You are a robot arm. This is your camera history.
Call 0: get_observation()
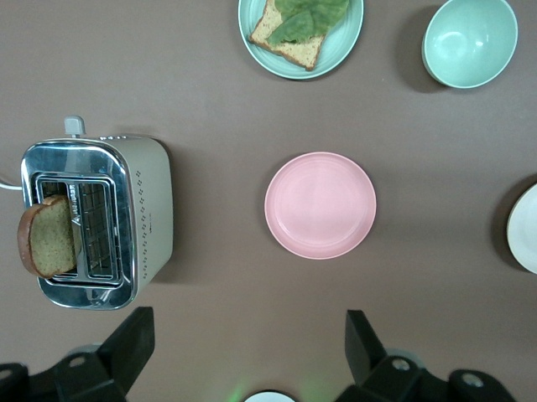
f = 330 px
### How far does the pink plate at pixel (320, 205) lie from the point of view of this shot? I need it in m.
It's roughly 0.603m from the lens.

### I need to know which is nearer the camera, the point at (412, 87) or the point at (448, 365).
The nearer one is the point at (412, 87).

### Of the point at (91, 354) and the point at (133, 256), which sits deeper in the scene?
The point at (133, 256) is the more distant one.

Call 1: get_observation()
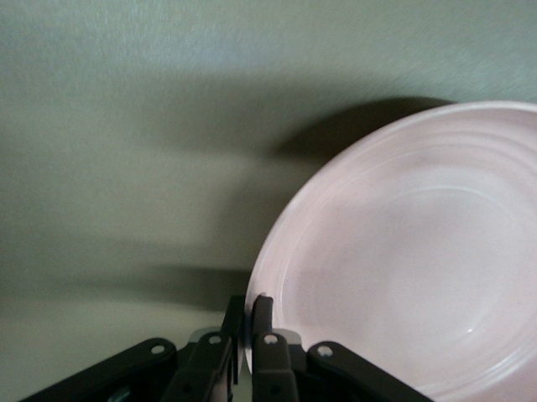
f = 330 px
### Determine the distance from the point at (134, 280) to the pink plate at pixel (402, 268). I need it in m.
About 0.143m.

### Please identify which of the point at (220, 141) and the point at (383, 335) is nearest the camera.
That would be the point at (220, 141).

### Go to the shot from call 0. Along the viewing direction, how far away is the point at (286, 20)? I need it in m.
I'd estimate 0.510m.

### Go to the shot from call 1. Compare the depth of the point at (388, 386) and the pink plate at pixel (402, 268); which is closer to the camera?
Should be the point at (388, 386).

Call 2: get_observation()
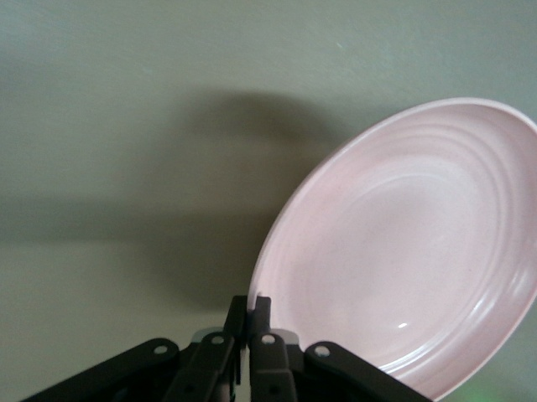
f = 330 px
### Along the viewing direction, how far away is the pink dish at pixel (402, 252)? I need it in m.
Roughly 0.179m from the viewpoint.

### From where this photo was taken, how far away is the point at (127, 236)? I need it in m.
0.257m or so.

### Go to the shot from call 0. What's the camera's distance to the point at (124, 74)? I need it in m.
About 0.567m from the camera.

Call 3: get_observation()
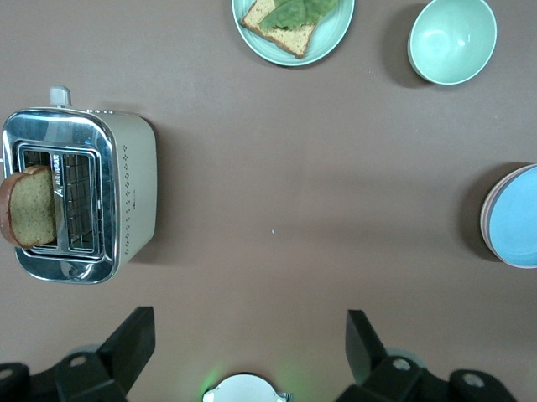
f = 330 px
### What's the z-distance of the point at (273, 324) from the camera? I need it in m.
It's 0.685m away.

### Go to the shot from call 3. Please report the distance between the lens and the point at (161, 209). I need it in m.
The point at (161, 209) sits about 0.628m away.

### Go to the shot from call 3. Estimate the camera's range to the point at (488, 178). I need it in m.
0.608m.

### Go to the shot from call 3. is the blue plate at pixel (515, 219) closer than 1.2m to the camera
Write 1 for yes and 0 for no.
1

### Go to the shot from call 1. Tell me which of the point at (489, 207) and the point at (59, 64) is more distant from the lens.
It would be the point at (489, 207).

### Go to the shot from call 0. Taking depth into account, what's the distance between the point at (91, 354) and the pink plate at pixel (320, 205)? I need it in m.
About 0.518m, straight-line.

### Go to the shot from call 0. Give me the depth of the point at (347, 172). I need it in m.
It's 0.584m away.

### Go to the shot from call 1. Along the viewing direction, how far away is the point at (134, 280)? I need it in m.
Roughly 0.166m from the viewpoint.

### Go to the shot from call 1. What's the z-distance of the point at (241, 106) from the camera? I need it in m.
Roughly 0.139m from the viewpoint.

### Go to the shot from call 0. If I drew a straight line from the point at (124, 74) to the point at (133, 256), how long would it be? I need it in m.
That's roughly 0.328m.

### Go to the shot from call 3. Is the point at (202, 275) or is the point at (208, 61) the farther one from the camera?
The point at (202, 275), it's more distant.

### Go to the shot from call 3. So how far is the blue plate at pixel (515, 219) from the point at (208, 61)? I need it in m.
Approximately 0.624m.

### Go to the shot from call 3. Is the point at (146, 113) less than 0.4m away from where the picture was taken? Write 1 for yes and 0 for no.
0

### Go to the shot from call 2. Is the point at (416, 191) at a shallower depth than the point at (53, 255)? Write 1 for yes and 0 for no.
1

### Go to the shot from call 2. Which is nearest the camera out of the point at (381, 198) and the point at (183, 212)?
Pretty sure it's the point at (381, 198).

